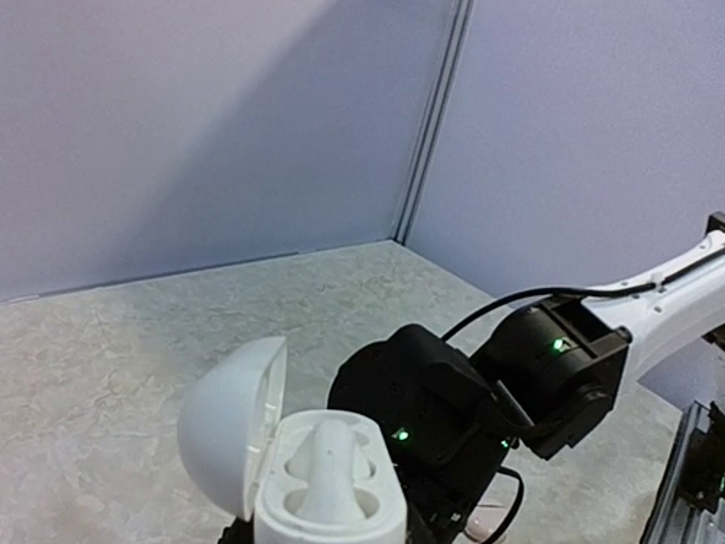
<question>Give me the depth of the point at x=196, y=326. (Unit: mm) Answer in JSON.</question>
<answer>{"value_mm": 603}</answer>
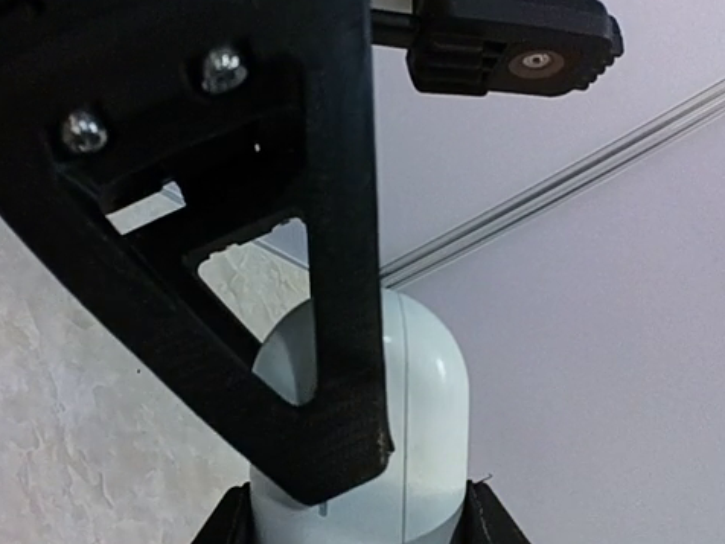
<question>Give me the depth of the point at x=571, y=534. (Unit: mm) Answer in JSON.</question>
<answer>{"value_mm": 542}</answer>
